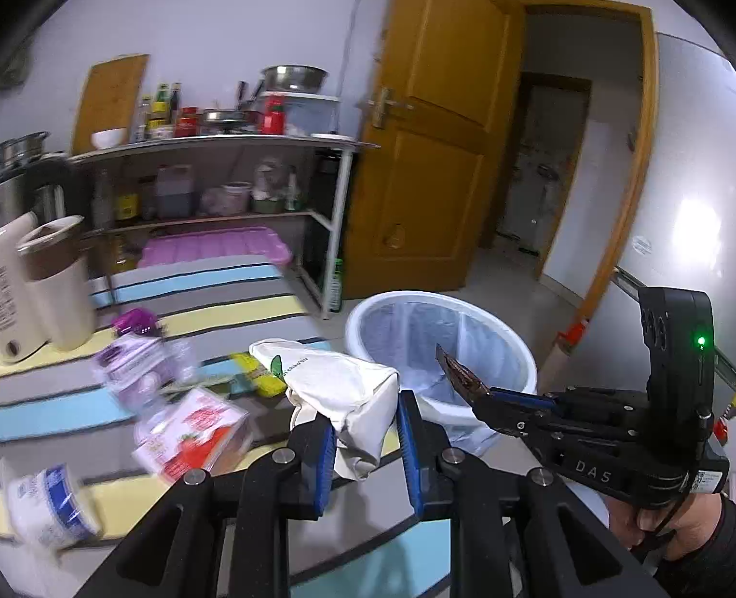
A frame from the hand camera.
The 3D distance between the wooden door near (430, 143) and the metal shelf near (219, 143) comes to 87.3cm.
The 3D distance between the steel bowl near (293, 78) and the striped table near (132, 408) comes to 118.2cm.
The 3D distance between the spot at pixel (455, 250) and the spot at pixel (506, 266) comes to 123.2cm.
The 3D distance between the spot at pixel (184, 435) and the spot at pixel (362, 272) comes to 124.1cm.
